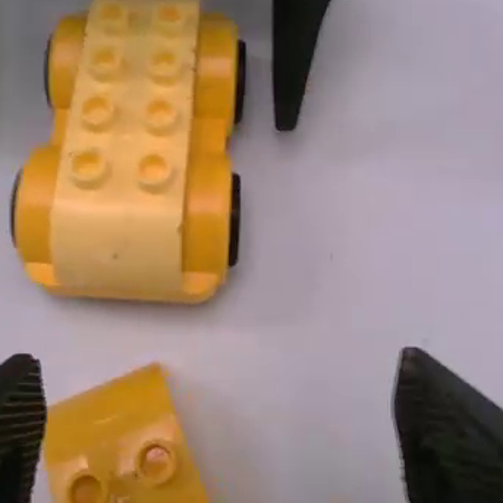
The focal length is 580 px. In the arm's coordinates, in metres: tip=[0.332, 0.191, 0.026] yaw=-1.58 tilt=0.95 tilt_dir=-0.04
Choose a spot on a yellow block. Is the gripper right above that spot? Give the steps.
Yellow block: at (119, 449)
Where the gripper would land: (209, 421)
Offset right in the picture ≈ -0.020 m
Offset up in the picture ≈ -0.008 m
Picture right, in the arm's axes = (cos(yaw), sin(yaw)) = (cos(-1.58), sin(-1.58)) = (-0.009, -1.000)
Picture up, in the arm's axes = (-sin(yaw), cos(yaw)) = (1.000, -0.009)
Move = offset right · picture right + offset up · picture up = -0.020 · (-0.009, -1.000) + (-0.008) · (1.000, -0.009) = (-0.008, 0.020) m
Target = tip + move = (0.332, 0.191) + (-0.008, 0.020) = (0.324, 0.211) m
Distance to move = √((-0.008)² + 0.020²) = 0.022 m
Lined up (within 0.02 m)? 0.022 ≥ 0.02, so no
